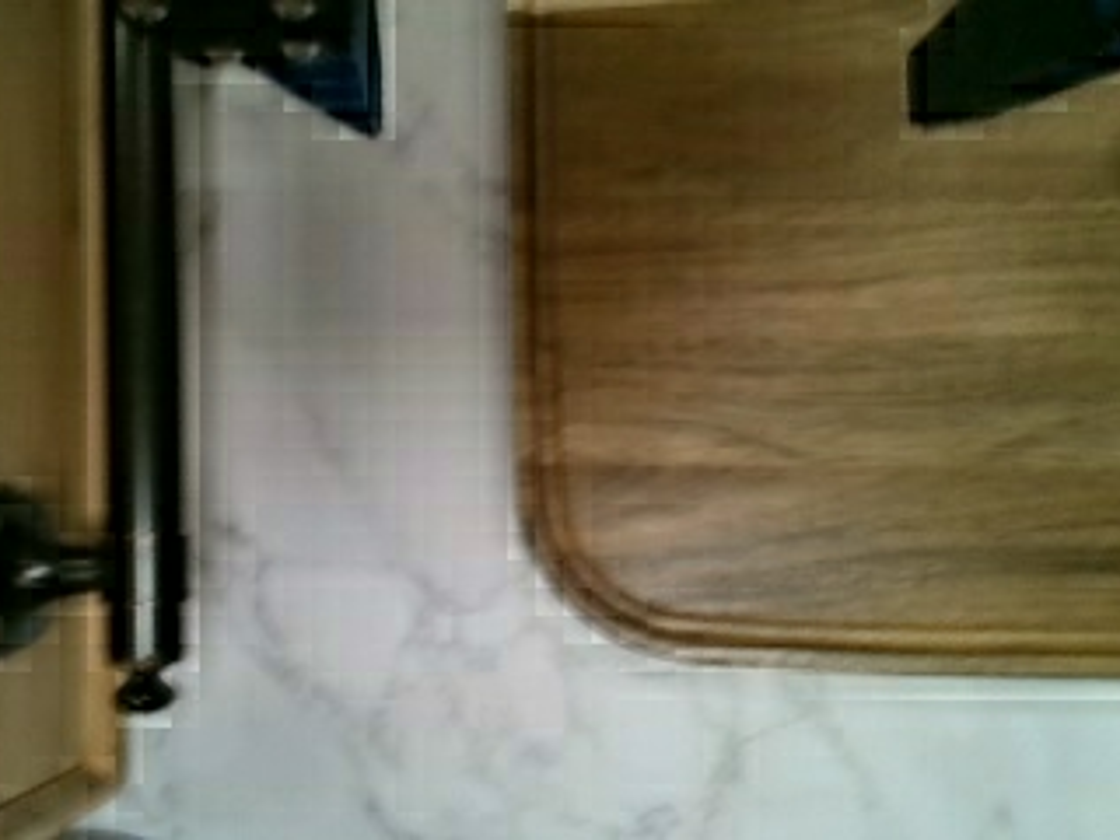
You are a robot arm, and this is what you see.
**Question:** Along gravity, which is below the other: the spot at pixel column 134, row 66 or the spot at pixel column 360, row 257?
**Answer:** The spot at pixel column 360, row 257

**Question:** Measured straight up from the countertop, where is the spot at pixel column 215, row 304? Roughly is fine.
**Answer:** Roughly 0 inches

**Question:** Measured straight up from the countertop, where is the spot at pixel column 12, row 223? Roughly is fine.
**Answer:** Roughly 3 inches

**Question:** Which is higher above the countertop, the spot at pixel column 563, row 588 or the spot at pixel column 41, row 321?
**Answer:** The spot at pixel column 41, row 321

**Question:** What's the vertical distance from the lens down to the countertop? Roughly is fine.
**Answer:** Roughly 15 inches

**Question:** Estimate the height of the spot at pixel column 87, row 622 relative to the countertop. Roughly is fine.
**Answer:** Roughly 1 inch

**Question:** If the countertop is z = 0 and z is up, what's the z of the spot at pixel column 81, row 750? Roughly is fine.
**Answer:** Roughly 1 inch

